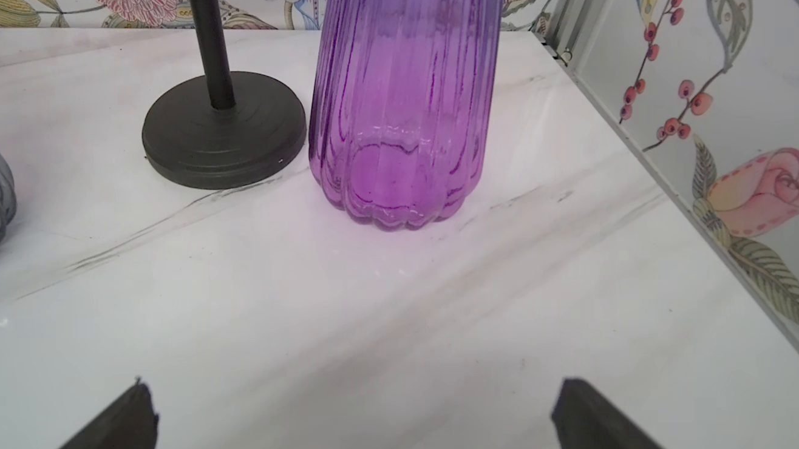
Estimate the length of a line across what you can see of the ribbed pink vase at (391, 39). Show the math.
Real size: about 8.0 cm
Edge pixels: (322, 30), (496, 54)
Size in the image = sqrt((496 - 322)^2 + (54 - 30)^2) = 176 px
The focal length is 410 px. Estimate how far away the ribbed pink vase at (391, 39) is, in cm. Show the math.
Depth = focal length * real size / size in the image = 410 * 8.0 / 176 = 18.6 cm
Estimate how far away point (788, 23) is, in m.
0.263
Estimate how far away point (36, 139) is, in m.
0.279
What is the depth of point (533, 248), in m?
0.234
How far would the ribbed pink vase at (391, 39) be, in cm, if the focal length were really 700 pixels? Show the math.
Depth = focal length * real size / size in the image = 700 * 8.0 / 176 = 31.8 cm
